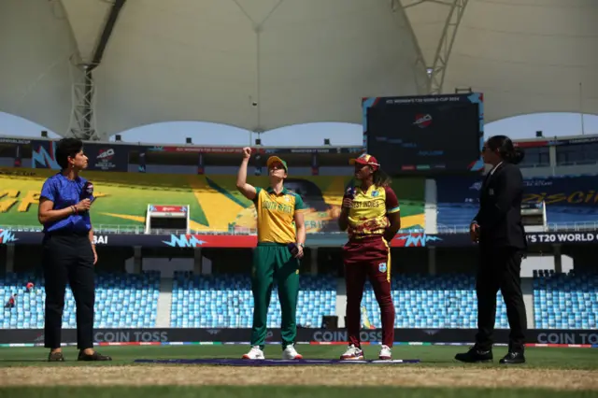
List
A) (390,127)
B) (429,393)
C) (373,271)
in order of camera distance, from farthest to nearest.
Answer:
(390,127) → (373,271) → (429,393)

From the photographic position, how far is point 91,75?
33750 millimetres

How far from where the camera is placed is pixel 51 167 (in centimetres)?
3522

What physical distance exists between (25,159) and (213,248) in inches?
411

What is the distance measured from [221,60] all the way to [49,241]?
27.1 meters

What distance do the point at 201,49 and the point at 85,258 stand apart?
87.0 ft

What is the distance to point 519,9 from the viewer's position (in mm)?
29953

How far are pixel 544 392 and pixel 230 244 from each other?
27.9 m

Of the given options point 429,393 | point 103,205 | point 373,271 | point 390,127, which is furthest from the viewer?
point 103,205

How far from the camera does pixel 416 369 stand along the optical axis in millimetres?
5102

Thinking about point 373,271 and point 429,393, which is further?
point 373,271

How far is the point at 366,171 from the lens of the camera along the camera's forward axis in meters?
7.65

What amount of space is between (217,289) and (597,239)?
16.0m

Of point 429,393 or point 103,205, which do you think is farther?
point 103,205

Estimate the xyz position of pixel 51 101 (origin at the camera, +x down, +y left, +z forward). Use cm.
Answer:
(-462, 1170, 3394)

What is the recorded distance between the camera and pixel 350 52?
1289 inches

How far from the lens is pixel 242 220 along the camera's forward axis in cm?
3475

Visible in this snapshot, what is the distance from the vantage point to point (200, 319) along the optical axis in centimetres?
2997

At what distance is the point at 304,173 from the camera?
1458 inches

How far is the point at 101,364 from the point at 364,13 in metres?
26.7

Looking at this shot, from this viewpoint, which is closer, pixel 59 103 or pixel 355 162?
pixel 355 162

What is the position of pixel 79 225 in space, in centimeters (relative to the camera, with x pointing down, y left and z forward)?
(27, 224, 734)

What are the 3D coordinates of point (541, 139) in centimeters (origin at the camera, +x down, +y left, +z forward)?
(-292, -1195, 3534)
